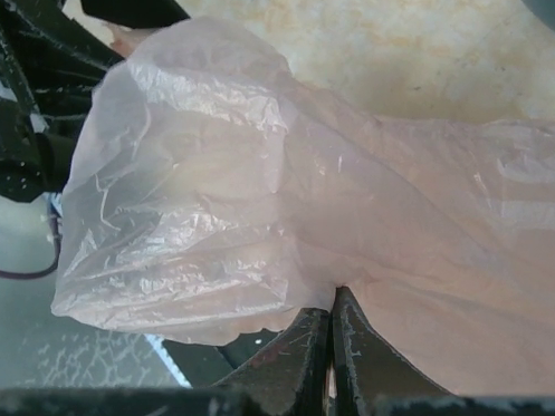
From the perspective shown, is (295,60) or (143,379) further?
(143,379)

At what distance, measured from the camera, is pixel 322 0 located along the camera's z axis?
419mm

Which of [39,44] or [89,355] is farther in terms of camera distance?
[89,355]

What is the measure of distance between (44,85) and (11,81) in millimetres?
15

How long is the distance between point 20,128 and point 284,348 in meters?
0.470

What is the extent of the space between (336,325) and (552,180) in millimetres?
197

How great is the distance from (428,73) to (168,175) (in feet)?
0.859

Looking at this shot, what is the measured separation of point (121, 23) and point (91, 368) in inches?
15.99

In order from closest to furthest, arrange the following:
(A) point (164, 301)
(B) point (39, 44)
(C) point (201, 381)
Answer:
(A) point (164, 301), (B) point (39, 44), (C) point (201, 381)

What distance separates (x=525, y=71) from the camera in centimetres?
31.9

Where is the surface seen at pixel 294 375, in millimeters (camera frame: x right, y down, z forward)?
(3, 28, 80)

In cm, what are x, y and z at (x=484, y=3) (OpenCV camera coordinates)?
(15.0, -14.9, 33.8)

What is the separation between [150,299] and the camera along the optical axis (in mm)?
161

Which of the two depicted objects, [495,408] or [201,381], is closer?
[495,408]

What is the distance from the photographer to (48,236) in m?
0.632

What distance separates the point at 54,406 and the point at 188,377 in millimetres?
485

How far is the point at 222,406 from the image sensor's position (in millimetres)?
34

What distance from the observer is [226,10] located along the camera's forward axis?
483mm

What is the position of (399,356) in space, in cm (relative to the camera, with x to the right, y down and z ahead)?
(2.3, 2.8, 8.8)

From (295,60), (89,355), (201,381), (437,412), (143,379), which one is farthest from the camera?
(89,355)

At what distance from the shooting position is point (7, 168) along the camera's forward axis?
47.1 centimetres

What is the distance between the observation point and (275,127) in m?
0.166

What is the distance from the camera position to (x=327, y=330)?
0.109 meters
